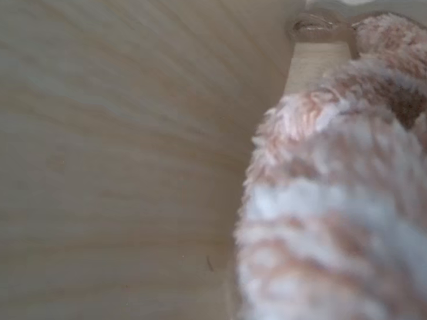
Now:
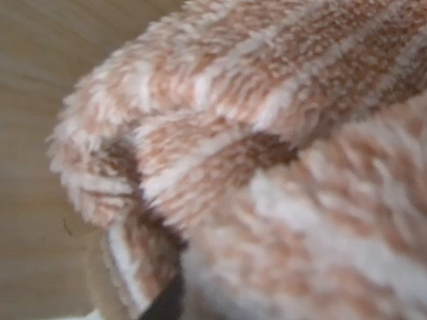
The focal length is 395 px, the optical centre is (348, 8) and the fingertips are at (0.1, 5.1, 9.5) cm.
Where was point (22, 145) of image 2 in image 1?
[187, 190]
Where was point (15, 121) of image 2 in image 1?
[187, 169]
